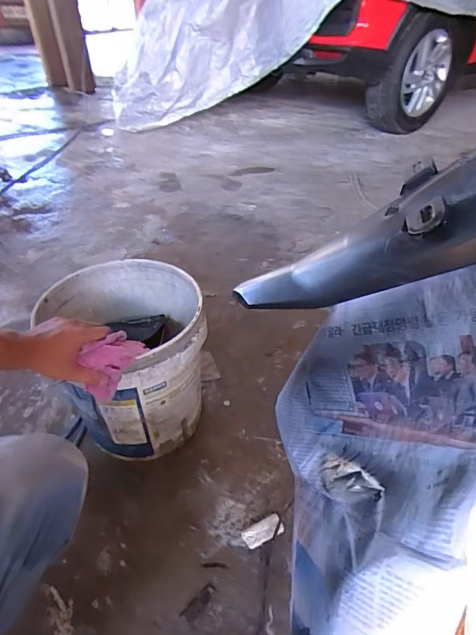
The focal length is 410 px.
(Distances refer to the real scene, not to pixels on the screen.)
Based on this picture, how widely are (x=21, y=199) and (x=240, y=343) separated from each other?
155.5cm

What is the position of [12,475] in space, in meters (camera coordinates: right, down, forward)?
(-0.283, 0.198, 0.512)

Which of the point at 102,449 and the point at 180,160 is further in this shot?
the point at 180,160

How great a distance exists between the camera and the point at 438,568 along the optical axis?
31.4cm

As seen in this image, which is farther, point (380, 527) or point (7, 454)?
point (7, 454)

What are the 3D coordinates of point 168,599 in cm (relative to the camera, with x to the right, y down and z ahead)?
(-11.8, 47.5, 68.9)

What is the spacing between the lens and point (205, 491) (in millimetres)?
834

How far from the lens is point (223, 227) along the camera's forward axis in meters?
1.804

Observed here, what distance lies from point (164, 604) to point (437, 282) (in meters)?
0.667

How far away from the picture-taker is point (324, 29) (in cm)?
232.2

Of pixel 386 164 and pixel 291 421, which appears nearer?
pixel 291 421

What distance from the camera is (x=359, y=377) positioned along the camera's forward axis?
486mm

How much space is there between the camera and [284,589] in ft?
2.287

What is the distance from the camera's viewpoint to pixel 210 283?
1397mm

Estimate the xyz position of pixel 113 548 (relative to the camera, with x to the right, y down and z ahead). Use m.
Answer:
(-0.229, 0.426, 0.751)

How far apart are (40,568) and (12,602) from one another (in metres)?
0.042

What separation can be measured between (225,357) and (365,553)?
78.8cm

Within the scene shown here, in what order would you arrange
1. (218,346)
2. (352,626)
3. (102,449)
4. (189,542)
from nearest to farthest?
1. (352,626)
2. (189,542)
3. (102,449)
4. (218,346)

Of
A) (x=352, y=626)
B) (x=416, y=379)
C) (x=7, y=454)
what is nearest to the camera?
(x=352, y=626)

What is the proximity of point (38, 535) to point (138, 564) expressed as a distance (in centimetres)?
30.5

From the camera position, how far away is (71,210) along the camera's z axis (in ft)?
6.212

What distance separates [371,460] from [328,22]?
256.8 cm

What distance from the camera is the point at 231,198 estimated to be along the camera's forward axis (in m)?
2.018
